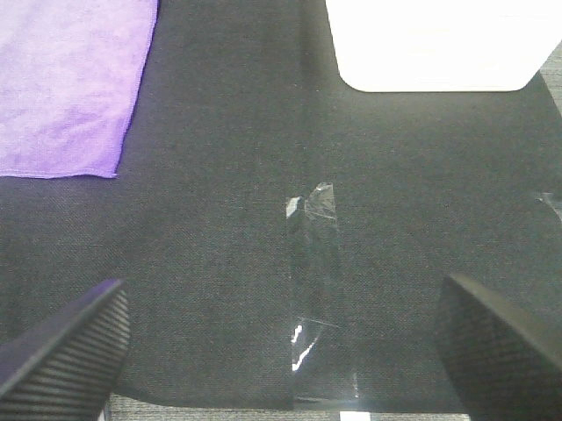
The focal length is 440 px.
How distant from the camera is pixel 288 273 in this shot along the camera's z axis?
1.176 ft

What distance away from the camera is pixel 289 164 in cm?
42.0

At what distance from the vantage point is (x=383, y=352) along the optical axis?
327 millimetres

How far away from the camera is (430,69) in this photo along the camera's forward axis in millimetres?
464

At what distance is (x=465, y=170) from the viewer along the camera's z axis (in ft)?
1.393

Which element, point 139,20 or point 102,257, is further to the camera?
point 139,20

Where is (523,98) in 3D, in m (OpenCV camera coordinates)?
(0.264, -0.106, 0.484)

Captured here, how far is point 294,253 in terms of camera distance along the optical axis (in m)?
0.368

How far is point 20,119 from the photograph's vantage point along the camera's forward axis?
0.434 metres

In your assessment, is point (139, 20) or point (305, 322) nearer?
point (305, 322)

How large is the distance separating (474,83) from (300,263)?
0.939 ft

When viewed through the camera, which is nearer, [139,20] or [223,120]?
[223,120]

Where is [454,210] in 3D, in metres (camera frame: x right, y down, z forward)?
(0.157, 0.013, 0.400)

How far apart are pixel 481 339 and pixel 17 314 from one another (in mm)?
342

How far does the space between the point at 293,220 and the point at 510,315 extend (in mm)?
300

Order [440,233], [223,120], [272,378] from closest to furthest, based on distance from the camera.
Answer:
[272,378], [440,233], [223,120]

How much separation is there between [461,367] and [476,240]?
309mm

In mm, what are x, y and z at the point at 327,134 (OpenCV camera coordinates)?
(46, -61, 443)

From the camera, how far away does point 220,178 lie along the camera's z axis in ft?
1.339

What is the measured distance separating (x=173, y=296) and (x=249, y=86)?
0.244 metres

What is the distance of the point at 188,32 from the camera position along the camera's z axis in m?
0.522

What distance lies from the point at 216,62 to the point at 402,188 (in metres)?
0.250

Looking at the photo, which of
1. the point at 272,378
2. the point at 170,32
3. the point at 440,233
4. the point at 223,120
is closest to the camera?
the point at 272,378
